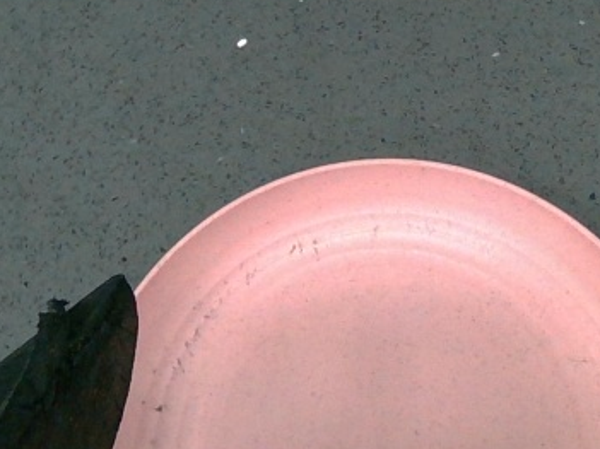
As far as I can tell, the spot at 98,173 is 351 mm from the camera.
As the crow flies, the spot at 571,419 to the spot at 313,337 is 104 mm.
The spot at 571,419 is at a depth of 251 mm.
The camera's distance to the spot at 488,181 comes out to 276 mm.
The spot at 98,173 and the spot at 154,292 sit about 98 mm from each other.
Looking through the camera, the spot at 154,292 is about 282 mm away.
